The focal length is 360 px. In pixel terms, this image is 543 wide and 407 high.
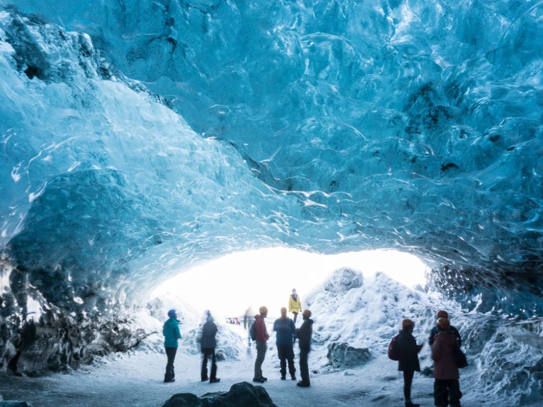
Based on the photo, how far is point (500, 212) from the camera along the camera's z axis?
22.7ft

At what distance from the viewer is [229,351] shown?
14829 millimetres

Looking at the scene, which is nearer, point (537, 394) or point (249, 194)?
point (537, 394)

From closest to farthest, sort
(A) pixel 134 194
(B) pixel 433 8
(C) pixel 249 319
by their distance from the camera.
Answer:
(B) pixel 433 8
(A) pixel 134 194
(C) pixel 249 319

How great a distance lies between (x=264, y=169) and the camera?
7604 mm

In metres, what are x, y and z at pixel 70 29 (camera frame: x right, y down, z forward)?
(-2.67, -2.32, 4.94)

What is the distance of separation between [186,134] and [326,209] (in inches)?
147

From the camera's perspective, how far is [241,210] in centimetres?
941

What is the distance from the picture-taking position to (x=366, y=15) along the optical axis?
5187 millimetres

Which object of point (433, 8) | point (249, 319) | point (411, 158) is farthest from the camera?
point (249, 319)

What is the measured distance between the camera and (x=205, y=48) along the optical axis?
5343 millimetres

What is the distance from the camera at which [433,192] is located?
7.17 m

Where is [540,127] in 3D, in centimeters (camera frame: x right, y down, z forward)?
(403, -114, 534)

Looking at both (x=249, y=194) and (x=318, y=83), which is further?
(x=249, y=194)

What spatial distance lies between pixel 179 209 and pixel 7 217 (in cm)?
338

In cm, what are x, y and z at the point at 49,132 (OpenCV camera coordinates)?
(-374, -119, 629)

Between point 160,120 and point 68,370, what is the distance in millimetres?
6303

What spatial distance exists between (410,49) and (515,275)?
6.39 m

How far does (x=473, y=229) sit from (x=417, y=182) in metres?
1.94

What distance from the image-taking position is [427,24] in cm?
512

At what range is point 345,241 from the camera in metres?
10.8

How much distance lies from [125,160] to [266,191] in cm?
303

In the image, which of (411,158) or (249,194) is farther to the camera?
(249,194)
